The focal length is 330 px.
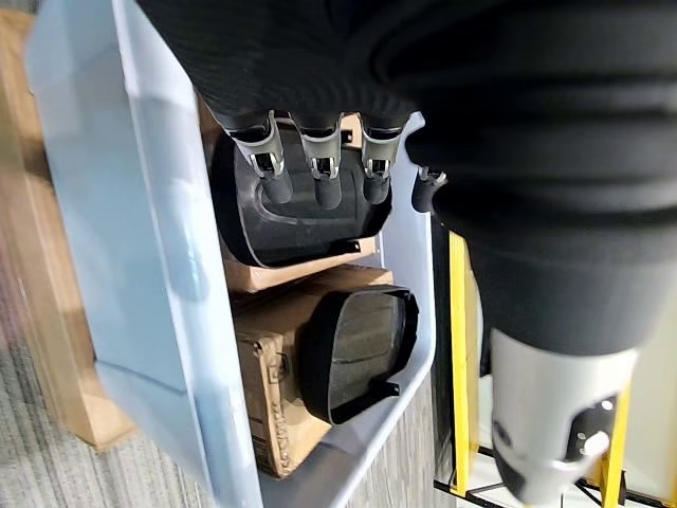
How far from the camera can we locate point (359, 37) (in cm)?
5.8

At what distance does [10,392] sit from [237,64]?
516 mm

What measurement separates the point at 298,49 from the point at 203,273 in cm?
14.2

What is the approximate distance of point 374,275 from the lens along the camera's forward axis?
1.534ft

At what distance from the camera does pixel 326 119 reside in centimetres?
12.4

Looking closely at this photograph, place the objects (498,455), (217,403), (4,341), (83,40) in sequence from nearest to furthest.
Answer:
(498,455) → (217,403) → (83,40) → (4,341)

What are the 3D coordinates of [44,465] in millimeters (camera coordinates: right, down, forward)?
(-380, 242, 414)

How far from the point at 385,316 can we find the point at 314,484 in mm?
215

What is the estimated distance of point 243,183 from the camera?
0.270m

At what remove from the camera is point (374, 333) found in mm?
438

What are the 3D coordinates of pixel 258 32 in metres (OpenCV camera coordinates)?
(-0.017, -0.047, 0.064)

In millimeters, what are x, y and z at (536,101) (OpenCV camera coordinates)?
(26, -24, 45)

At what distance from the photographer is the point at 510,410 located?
67 millimetres

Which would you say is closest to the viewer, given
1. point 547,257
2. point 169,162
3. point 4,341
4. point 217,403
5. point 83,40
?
point 547,257

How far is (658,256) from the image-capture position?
4.7 centimetres

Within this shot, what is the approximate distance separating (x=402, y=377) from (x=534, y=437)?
426 millimetres

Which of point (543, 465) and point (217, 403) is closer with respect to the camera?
point (543, 465)

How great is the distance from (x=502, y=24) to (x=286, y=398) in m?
0.310

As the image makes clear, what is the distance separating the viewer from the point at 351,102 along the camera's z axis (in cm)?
8.6

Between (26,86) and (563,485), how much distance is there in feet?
1.585

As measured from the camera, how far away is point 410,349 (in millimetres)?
512

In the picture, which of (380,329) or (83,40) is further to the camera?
(380,329)

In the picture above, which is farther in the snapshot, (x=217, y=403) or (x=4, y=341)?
(x=4, y=341)
